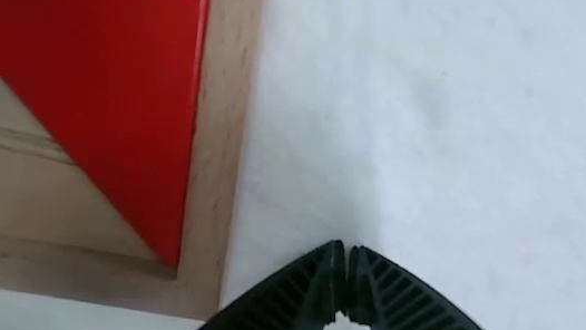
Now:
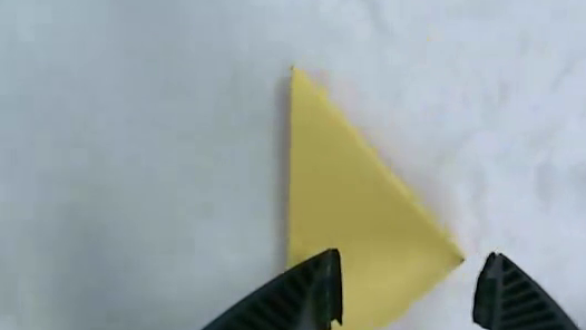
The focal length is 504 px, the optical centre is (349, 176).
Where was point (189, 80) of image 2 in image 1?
out of view
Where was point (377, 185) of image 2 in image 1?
out of view
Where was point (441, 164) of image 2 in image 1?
out of view
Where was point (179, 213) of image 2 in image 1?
out of view
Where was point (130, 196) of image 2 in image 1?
out of view
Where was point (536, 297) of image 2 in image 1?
on the gripper
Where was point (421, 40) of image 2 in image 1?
out of view
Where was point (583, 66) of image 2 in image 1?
out of view
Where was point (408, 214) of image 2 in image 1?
out of view
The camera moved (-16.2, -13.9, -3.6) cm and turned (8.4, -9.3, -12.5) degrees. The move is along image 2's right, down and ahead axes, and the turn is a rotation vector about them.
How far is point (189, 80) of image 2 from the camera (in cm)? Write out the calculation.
Match in image 1: out of view, so can't triangulate
Depth ≈ 16.3 cm
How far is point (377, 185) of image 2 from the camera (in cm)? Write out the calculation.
Match in image 1: out of view, so can't triangulate
Depth ≈ 14.8 cm
